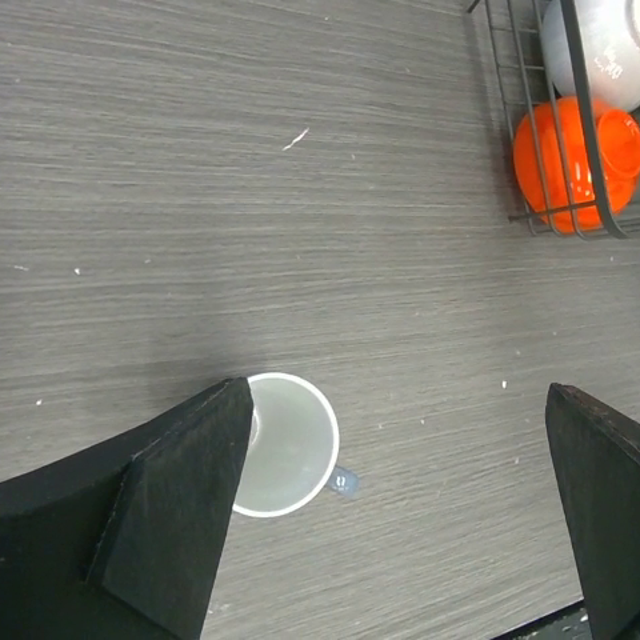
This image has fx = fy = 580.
Robot self-check: advance 50 cm in gripper direction; still short of the orange bowl seen at (616, 127)?
a: No b: Yes
=> a
Estimate how far the white bowl seen at (628, 27) sits to the left or right of the gripper tips.
a: left 17.6 cm b: right 17.6 cm
=> b
how far ahead along the gripper direction is the white bowl seen at (628, 27)
a: 37.6 cm b: 108.8 cm c: 184.9 cm d: 64.0 cm
=> a
How far does the orange bowl seen at (616, 127) sit to either side of the jaws?
a: left 16.2 cm b: right 16.2 cm
=> b
